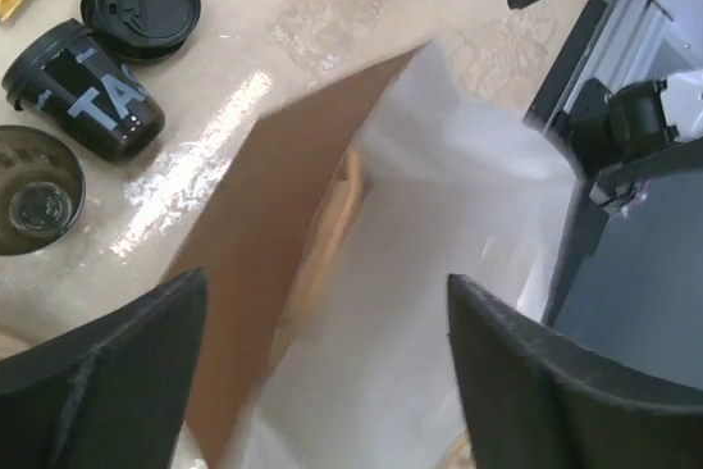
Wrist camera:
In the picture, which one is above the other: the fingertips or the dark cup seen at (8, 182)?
the dark cup seen at (8, 182)
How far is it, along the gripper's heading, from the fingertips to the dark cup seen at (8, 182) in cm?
19.5 centimeters
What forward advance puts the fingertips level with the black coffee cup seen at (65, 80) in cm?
22.9 centimeters
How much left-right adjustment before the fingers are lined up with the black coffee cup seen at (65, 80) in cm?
left: 20.2 centimeters
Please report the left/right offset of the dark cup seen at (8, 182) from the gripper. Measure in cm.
left: 26.7 centimeters
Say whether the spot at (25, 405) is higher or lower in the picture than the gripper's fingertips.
lower
